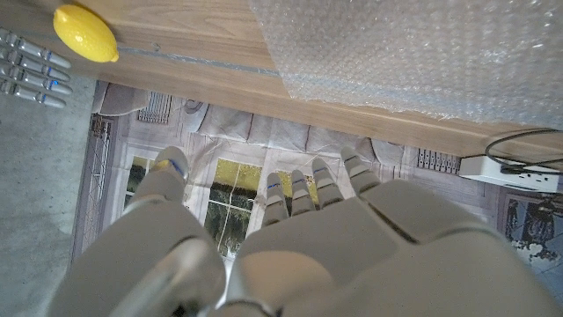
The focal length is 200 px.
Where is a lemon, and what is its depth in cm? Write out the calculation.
Location: (85, 33)
Opposite edges: (74, 51), (99, 17)
Apparent size = √((99 - 74)² + (51 - 17)²) = 42 px
Actual size ≈ 6.0 cm
Depth = focal length · actual size / apparent size = 200 · 6.0 / 42 = 28.6 cm
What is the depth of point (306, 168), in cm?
54.1
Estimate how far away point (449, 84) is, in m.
0.234
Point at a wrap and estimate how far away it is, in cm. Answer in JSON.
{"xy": [413, 53], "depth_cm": 20.1}
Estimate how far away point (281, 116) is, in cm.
55.8
